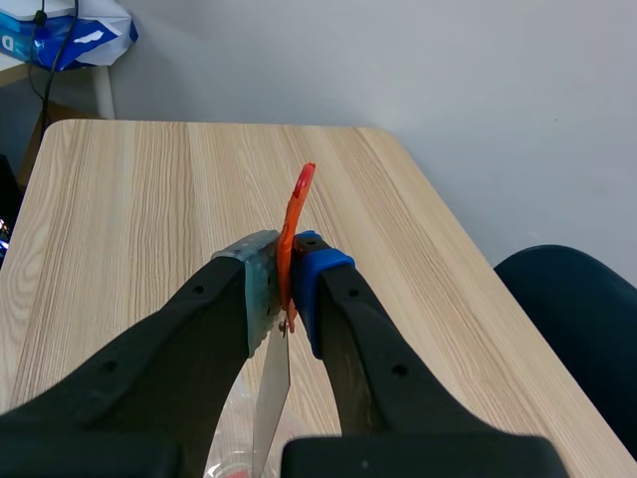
Camera-to-pixel [140, 290] range?
Around 42.1 centimetres.
Tell me the distance between the camera and pixel [381, 25].
Around 66.9 centimetres.
What's the range from the camera to pixel [129, 111]?
Around 96.0 centimetres.
Which lies at a shorter distance from the camera: pixel [312, 307] or pixel [146, 112]?
Pixel [312, 307].
Pixel [606, 121] is how far from the camera?
Around 64.6 centimetres.
Estimate depth: pixel [614, 135].
Around 65.5 centimetres.
